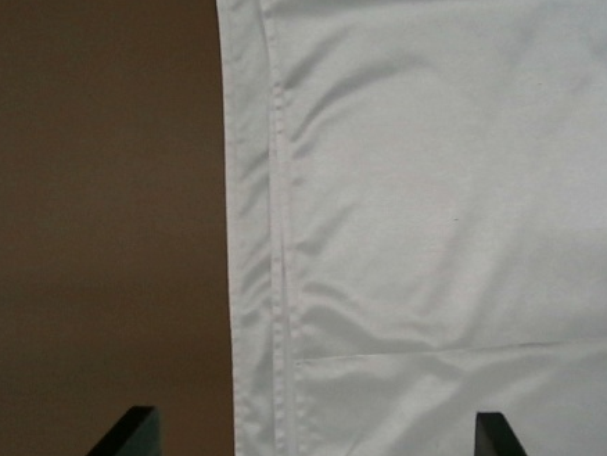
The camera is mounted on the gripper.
(1) the depth at the cloth at (487, 172)?
Solution: Approx. 0.475 metres.
(2) Measure how far the cloth at (487, 172) and the spot at pixel (352, 268) are from each other.
Solution: Approx. 0.151 metres.
(3) Say which is more distant from the camera: the spot at pixel (180, 311) or the spot at pixel (545, 13).
Solution: The spot at pixel (180, 311).
